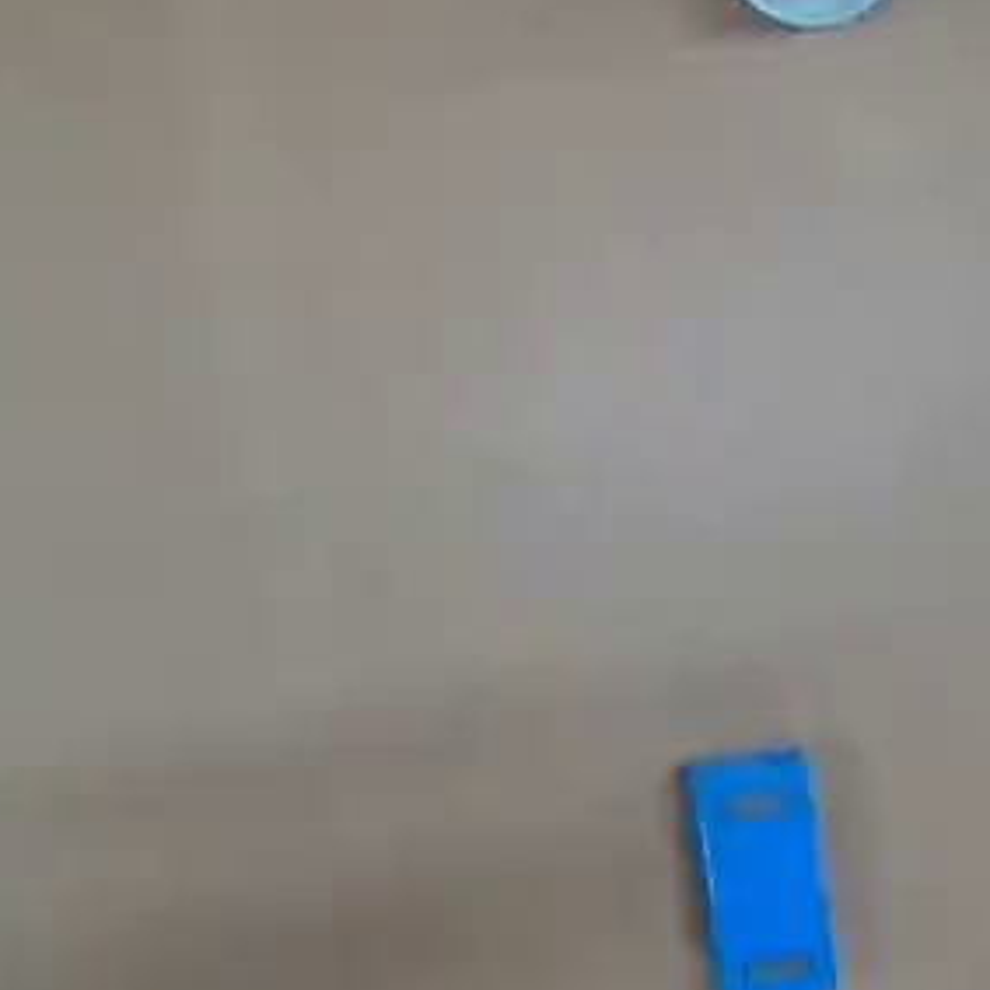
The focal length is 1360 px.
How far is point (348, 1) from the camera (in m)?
0.610
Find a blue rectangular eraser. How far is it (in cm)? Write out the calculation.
Location: (771, 946)
Edges: (706, 888), (820, 871)
Span in pixels = √((820 - 706)² + (888 - 871)²) = 115 px
True span ≈ 5.1 cm
Distance from the camera = focal length × true span / span in pixels = 1360 × 5.1 / 115 = 60.3 cm
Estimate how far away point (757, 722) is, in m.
0.622
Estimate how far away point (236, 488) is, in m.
0.611
